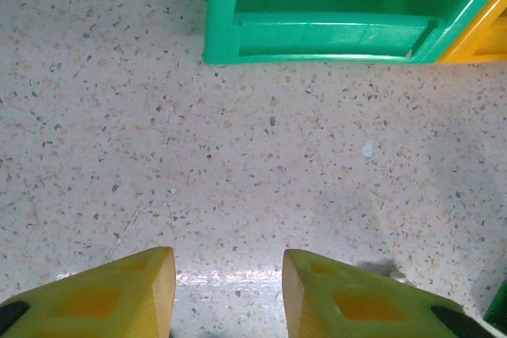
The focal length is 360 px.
[request] Pushing the studs-up green brick at (502, 316) leftward: does that bring it nearer the image centre?
[reply] yes
[request] Which side border of the image, left or right, has more space between it and the yellow container at (489, 39)?
[reply] left
[request] If I push the studs-up green brick at (502, 316) from its right side, will it move toward the centre or away from the centre of the photo?
[reply] toward the centre
